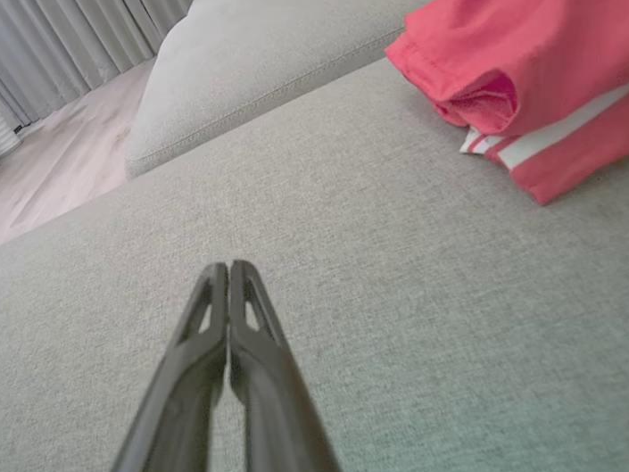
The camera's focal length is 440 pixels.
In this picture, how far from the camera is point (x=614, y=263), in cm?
17.3 centimeters
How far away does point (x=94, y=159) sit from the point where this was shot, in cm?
183.3 centimeters
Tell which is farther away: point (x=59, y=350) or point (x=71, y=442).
point (x=59, y=350)
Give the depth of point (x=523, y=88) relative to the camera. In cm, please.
17.1 centimeters
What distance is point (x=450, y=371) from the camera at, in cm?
16.1 centimeters
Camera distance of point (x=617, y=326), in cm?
15.7 centimeters
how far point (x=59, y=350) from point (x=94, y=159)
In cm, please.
185.1 centimeters
